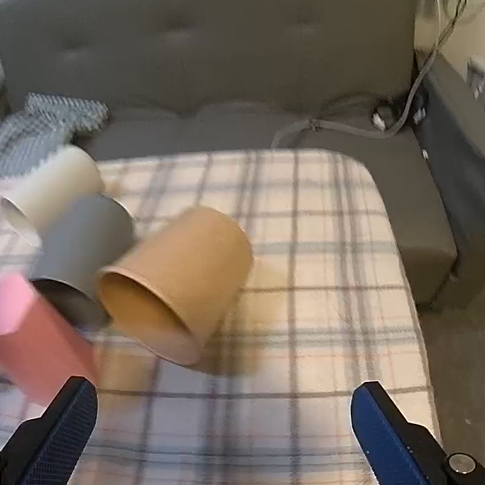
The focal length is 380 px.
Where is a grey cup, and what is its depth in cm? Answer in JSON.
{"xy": [93, 231], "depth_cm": 28.9}
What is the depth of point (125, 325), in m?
0.286
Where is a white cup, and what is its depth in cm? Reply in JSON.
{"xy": [34, 204], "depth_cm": 33.5}
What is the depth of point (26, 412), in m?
0.259
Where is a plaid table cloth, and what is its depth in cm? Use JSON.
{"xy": [233, 449], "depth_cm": 23.4}
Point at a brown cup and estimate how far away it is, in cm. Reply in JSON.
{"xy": [168, 293], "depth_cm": 22.2}
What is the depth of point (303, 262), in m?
0.328
